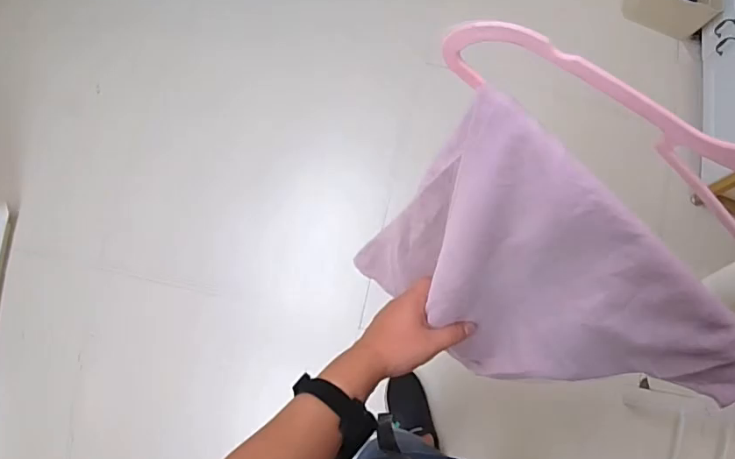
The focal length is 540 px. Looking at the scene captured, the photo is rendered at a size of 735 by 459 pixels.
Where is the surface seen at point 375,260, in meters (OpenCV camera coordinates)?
(0.011, 0.041, 0.715)

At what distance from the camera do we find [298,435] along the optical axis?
41.9 cm

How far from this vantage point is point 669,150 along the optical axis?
0.261m

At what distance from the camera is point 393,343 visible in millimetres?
506

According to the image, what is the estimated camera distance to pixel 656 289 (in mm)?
345

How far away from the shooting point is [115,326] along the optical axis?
55.70 inches

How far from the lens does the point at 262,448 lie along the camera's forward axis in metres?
0.401

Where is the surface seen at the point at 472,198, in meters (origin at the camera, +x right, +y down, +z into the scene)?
(0.075, -0.023, 0.386)

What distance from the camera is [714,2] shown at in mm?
1386

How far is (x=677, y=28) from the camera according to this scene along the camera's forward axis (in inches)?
58.43

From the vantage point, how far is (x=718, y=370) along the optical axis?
35.7 centimetres
